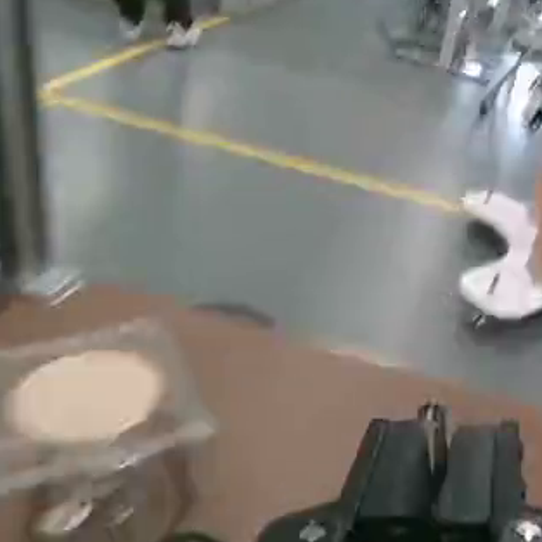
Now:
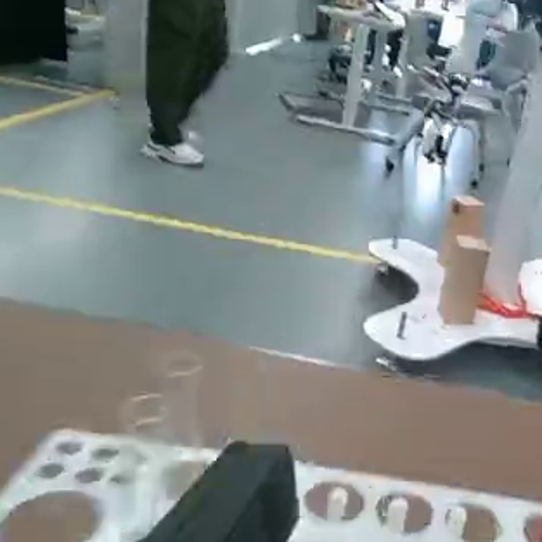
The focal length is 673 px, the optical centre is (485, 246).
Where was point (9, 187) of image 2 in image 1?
[146, 118]
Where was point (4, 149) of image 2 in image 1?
[139, 78]
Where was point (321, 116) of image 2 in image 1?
[418, 51]
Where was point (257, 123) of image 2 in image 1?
[358, 56]
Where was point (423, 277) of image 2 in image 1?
[514, 234]
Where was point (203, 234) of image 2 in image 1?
[313, 174]
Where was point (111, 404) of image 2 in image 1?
[337, 422]
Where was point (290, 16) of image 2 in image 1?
out of view
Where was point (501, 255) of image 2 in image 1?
out of view
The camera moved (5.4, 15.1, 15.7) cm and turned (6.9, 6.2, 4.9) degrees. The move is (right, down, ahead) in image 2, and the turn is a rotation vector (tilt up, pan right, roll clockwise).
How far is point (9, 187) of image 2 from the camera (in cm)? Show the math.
Same point in image 1: (146, 118)
Lens distortion: too large to triangulate
Depth by eye ≈ 249.3 cm
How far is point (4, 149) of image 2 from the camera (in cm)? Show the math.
Same point in image 1: (139, 78)
Lens distortion: too large to triangulate
Depth by eye ≈ 281.8 cm
